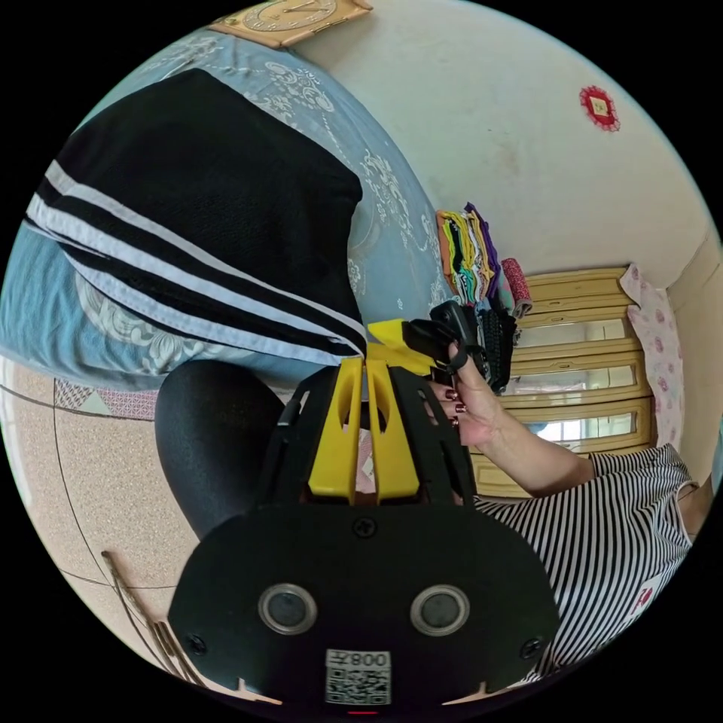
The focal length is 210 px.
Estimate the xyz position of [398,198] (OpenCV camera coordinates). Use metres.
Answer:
(0.124, -0.609, 0.613)

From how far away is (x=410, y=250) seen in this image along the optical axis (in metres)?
0.628

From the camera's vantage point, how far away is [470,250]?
90.4cm

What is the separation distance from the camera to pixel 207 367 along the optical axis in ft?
0.597

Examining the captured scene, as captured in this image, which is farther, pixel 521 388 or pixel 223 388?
pixel 521 388

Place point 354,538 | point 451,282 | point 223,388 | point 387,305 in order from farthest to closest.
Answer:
point 451,282 > point 387,305 > point 223,388 > point 354,538

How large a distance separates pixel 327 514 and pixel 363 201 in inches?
22.70

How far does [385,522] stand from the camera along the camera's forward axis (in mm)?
49

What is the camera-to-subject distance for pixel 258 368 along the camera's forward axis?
22.9 centimetres

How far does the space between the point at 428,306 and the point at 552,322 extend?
1.689 metres

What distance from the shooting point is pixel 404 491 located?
0.062 metres

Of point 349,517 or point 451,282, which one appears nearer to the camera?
point 349,517

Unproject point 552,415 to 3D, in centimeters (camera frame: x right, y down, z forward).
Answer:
(168.4, 41.6, 141.8)

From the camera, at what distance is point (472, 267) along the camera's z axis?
0.901 m

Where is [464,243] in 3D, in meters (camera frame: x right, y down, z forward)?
(0.525, -0.650, 0.923)

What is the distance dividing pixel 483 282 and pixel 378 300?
853 mm

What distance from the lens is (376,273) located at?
44.3 cm

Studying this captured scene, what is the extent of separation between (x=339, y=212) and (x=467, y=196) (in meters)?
1.264

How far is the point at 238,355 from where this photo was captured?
20.2 centimetres

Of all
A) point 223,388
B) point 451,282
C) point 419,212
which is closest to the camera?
point 223,388

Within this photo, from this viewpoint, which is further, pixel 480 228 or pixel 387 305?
pixel 480 228

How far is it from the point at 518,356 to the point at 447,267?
1.280m

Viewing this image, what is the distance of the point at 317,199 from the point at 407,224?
0.523m
